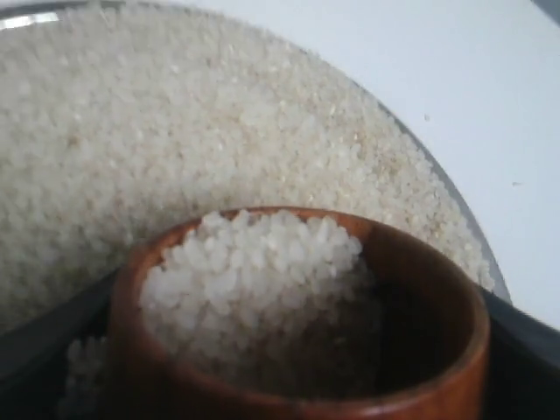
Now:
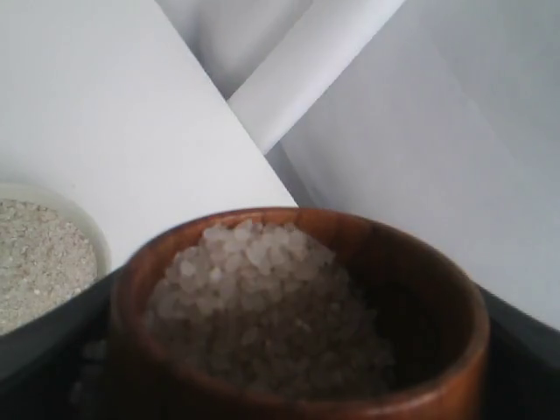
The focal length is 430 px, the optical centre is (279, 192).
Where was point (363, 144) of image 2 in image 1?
out of view
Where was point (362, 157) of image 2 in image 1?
out of view
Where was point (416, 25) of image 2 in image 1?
out of view
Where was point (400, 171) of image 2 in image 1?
out of view
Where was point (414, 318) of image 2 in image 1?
on the gripper
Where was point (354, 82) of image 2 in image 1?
out of view
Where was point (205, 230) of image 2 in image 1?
moved
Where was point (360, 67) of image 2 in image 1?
out of view
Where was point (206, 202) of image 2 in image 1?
out of view
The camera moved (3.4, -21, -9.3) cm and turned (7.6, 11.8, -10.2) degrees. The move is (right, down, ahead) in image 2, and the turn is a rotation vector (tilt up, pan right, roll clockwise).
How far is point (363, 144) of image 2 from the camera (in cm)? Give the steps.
In image 1: out of view, so can't triangulate
Depth ≈ 49.2 cm
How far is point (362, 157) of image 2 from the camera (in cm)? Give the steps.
In image 1: out of view, so can't triangulate
Depth ≈ 49.8 cm
